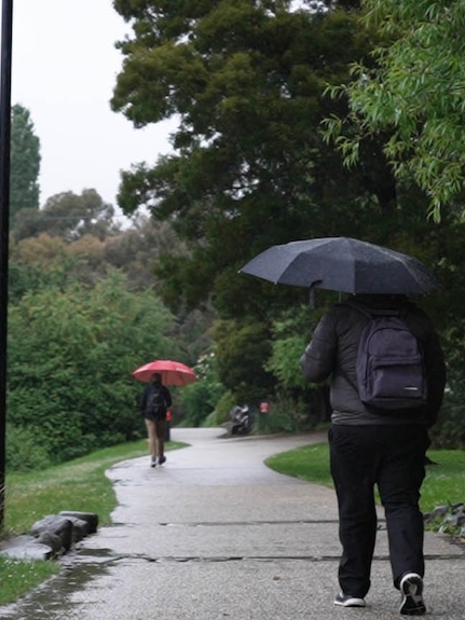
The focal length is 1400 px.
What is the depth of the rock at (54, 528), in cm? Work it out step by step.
Endpoints: (32, 526), (72, 544)
Actual span ≈ 36.5 cm
Apparent span = √((72 − 32)² + (544 − 526)²) = 44 px
Distance = focal length × actual span ÷ apparent span = 1400 × 36.5 ÷ 44 = 1161.4 cm
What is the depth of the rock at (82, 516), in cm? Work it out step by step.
Endpoints: (59, 514), (99, 519)
Actual span ≈ 37.4 cm
Apparent span = √((99 − 59)² + (519 − 514)²) = 40 px
Distance = focal length × actual span ÷ apparent span = 1400 × 37.4 ÷ 40 = 1309.0 cm
